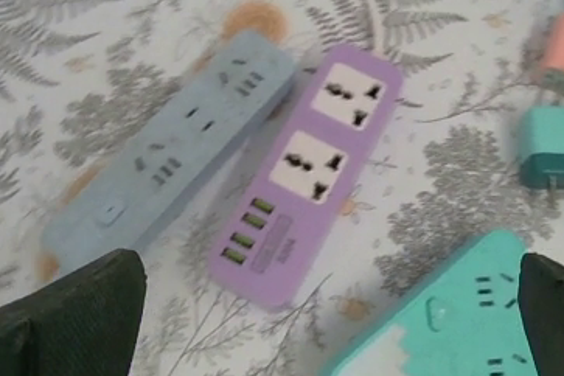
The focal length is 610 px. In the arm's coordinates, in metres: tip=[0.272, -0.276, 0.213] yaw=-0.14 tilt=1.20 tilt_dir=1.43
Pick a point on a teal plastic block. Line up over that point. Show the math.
Teal plastic block: pixel (558, 135)
Spot straight below the gripper: (325, 338)
Error right in the image ≈ 0.135 m
Error up in the image ≈ 0.114 m
Image right, in the arm's axes = (cos(yaw), sin(yaw)) = (cos(-0.14), sin(-0.14)) = (0.990, -0.140)
Image up, in the arm's axes = (-sin(yaw), cos(yaw)) = (0.140, 0.990)
Move = error right × image right + error up × image up = 0.135 × (0.990, -0.140) + 0.114 × (0.140, 0.990) = (0.150, 0.094) m
Goal = tip + move = (0.272, -0.276) + (0.150, 0.094) = (0.422, -0.182) m
Distance to move = √(0.150² + 0.094²) = 0.177 m
Lined up before the move (within 0.02 m)? 0.177 ≥ 0.02, so no
